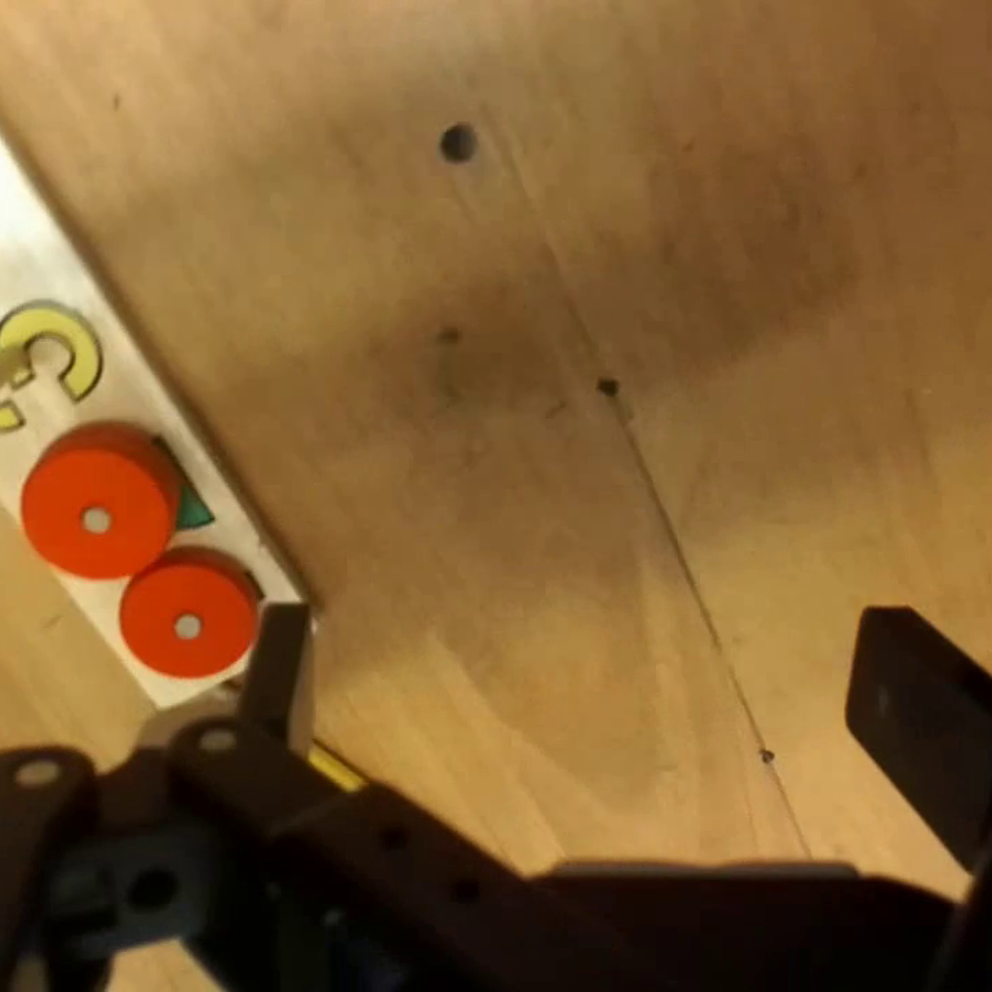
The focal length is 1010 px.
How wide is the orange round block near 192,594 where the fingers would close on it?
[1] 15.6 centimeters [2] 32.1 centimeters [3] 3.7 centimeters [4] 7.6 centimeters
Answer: 3
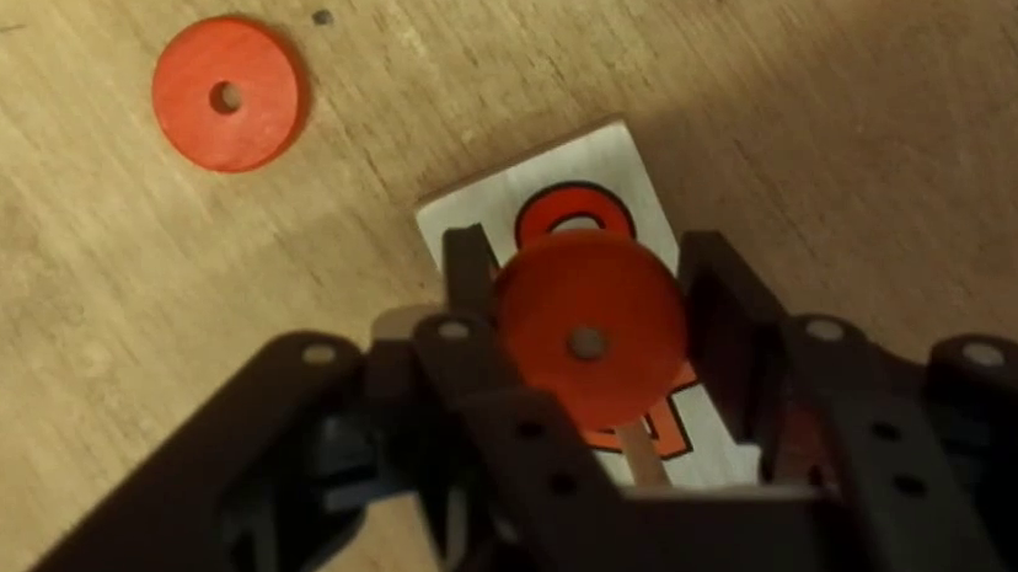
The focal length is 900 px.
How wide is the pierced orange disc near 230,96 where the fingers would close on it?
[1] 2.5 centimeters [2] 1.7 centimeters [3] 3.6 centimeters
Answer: 3
